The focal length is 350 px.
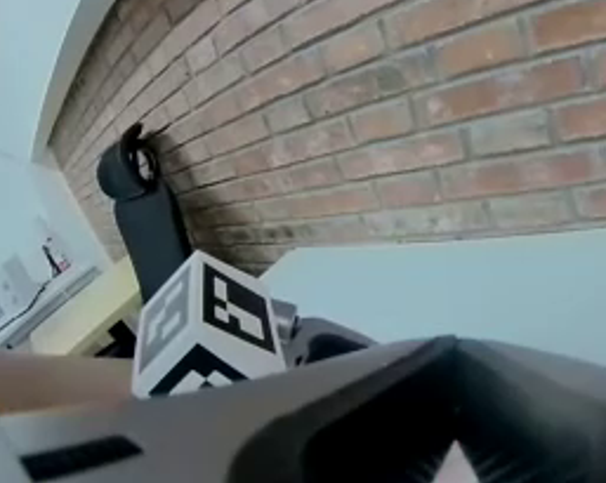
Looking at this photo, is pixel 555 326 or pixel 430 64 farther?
pixel 430 64

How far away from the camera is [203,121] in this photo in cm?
79.7

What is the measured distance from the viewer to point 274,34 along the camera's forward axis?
535 mm

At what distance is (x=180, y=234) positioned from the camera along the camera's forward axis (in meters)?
0.858

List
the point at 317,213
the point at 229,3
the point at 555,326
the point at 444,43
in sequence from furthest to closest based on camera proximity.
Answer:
the point at 317,213 > the point at 229,3 > the point at 444,43 > the point at 555,326

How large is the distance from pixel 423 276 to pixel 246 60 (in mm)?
468

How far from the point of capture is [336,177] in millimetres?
620

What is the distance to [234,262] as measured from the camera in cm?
108.8

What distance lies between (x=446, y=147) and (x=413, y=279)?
0.653 feet

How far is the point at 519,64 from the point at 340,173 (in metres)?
0.348

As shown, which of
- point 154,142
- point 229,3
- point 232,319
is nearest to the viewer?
point 232,319

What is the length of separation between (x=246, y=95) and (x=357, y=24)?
0.937ft

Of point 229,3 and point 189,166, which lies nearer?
point 229,3

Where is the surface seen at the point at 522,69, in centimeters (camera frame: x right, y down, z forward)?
(23.0, -19.3, 31.3)

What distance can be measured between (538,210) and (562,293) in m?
0.131

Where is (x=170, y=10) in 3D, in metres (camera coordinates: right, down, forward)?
(-0.305, -0.437, 0.686)

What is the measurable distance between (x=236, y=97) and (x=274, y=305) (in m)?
0.523

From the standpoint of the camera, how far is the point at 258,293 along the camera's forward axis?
0.257m

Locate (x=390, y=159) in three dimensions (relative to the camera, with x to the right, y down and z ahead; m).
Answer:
(0.124, -0.122, 0.518)

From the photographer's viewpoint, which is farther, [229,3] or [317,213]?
[317,213]

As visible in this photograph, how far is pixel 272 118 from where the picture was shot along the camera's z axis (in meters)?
0.644

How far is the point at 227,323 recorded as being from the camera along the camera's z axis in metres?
0.213

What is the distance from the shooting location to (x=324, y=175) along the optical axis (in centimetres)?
63.6
